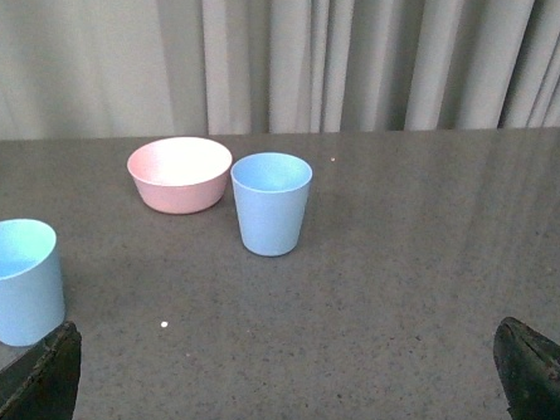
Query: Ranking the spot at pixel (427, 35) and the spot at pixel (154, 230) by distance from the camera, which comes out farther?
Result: the spot at pixel (427, 35)
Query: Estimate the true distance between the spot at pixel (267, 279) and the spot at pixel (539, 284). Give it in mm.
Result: approx. 253 mm
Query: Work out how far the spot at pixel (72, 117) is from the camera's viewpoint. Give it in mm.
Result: approx. 729 mm
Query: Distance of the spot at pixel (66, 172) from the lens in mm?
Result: approx. 644 mm
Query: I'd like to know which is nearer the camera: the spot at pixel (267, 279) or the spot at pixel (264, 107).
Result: the spot at pixel (267, 279)
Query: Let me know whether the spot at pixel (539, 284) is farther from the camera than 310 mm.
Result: yes
